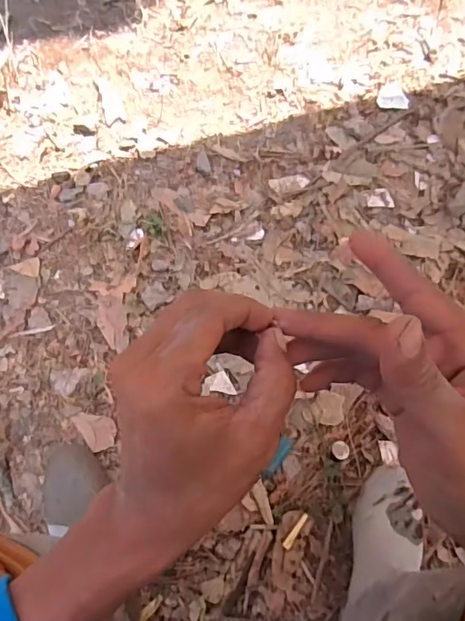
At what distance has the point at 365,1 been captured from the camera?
1.142 m

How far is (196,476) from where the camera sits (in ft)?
0.731

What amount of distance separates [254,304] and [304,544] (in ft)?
1.946

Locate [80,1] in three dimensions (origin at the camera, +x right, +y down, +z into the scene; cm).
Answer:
(-35.5, -71.7, 112.3)

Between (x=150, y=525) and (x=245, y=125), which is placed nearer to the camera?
(x=150, y=525)

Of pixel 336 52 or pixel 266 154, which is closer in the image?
pixel 266 154

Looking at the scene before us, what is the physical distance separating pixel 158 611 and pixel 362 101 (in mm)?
1009

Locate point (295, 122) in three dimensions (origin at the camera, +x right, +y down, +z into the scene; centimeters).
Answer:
(12.6, -38.7, 102.7)

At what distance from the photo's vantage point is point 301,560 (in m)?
0.725

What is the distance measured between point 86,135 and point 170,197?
0.232 metres

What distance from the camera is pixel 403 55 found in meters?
1.098

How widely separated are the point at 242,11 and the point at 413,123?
463mm

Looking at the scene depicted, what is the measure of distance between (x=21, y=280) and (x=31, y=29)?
24.31 inches

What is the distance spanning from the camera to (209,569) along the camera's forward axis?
2.358ft

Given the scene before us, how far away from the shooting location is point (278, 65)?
42.12 inches

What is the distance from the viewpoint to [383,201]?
96.4 centimetres

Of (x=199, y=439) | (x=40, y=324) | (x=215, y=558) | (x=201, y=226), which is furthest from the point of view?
(x=201, y=226)

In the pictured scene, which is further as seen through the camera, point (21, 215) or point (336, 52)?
point (336, 52)

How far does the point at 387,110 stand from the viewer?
1.042m

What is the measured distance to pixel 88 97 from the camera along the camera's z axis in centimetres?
102.7

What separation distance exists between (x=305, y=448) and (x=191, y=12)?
97.1 cm

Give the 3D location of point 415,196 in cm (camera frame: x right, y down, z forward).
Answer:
(34.7, -21.9, 97.1)

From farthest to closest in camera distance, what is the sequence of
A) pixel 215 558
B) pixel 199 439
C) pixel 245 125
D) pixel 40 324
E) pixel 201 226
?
pixel 245 125, pixel 201 226, pixel 40 324, pixel 215 558, pixel 199 439
